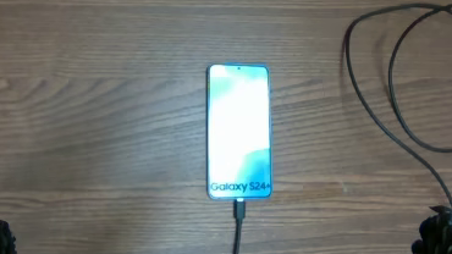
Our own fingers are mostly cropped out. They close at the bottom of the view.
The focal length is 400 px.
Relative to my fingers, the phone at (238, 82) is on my right.
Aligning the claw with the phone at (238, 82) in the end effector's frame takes 1.5 inches right and 4.6 inches down.
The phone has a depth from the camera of 18.8 inches.
